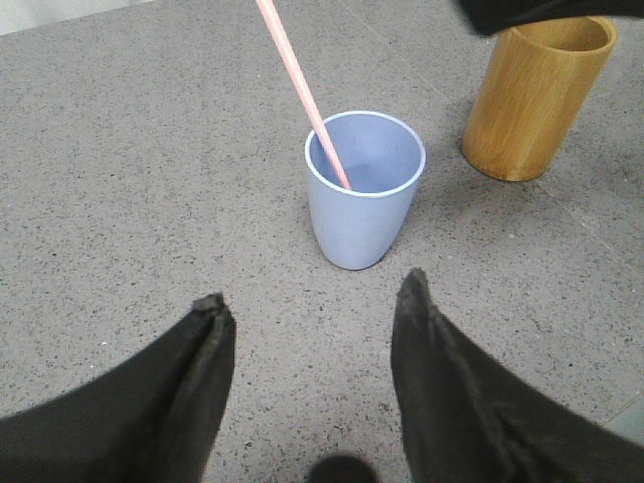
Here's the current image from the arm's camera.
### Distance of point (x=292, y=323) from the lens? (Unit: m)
0.357

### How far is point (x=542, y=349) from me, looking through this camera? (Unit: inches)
13.8

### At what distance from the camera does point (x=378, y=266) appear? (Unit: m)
0.389

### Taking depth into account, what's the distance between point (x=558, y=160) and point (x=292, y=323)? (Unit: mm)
299

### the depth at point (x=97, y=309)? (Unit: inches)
14.2

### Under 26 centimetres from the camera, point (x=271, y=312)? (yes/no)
no

